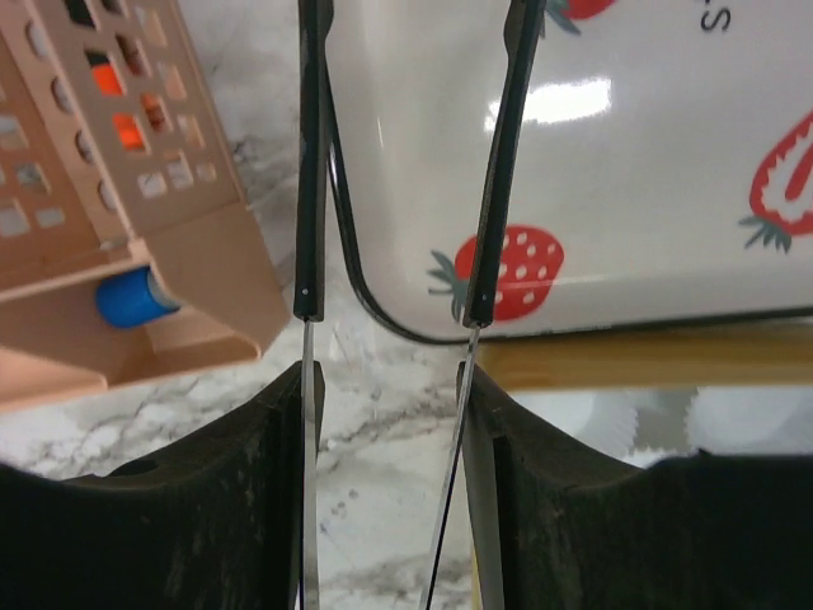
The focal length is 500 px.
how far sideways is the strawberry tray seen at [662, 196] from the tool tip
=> 119 mm to the right.
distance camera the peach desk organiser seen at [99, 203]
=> 244 mm.
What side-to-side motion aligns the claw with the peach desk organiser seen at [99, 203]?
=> 147 mm to the left.
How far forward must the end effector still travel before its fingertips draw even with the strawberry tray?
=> 100 mm.
